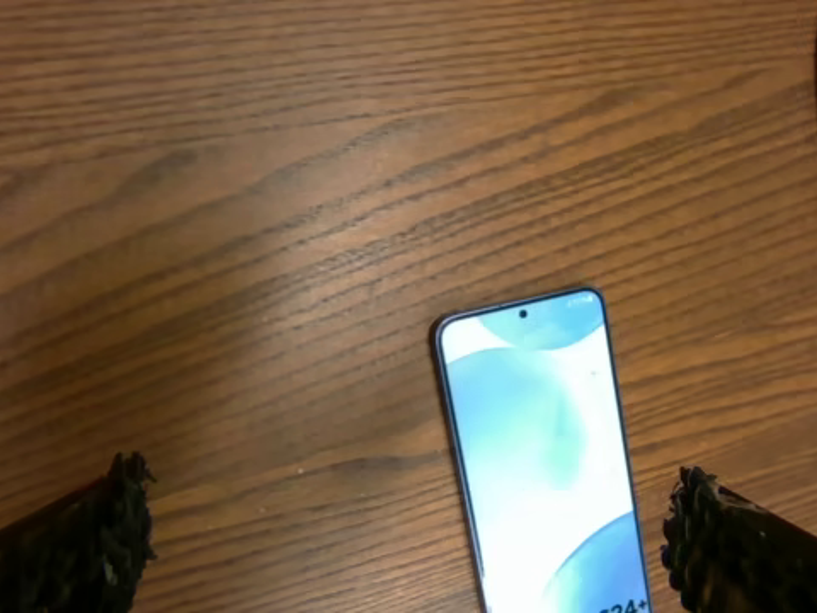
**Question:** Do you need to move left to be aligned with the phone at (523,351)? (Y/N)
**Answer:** N

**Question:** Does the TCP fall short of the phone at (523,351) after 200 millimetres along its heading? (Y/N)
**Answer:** N

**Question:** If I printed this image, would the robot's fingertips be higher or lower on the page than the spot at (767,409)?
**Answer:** lower

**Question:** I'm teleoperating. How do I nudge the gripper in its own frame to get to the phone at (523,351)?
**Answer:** right by 43 millimetres, then down by 42 millimetres, then forward by 121 millimetres

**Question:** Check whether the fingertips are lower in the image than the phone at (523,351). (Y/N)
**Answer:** Y

